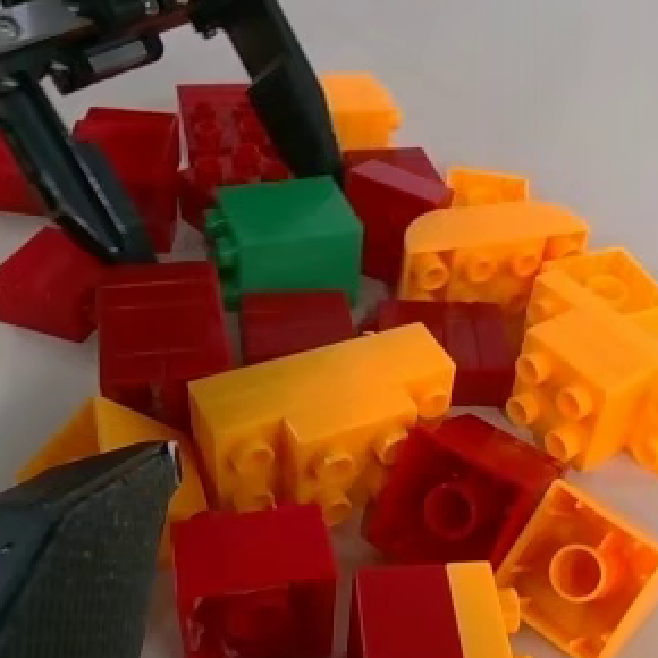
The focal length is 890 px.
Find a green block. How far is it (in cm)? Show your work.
Location: (282, 237)
Opposite edges: (209, 242), (361, 239)
Size in pixels = √((361 - 209)² + (242 - 239)²) = 152 px
Physical size ≈ 4.3 cm
Distance = focal length · physical size / size in pixels = 890 · 4.3 / 152 = 25.2 cm
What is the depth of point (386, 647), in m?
0.161
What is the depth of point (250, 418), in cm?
19.8
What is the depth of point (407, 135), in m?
0.368
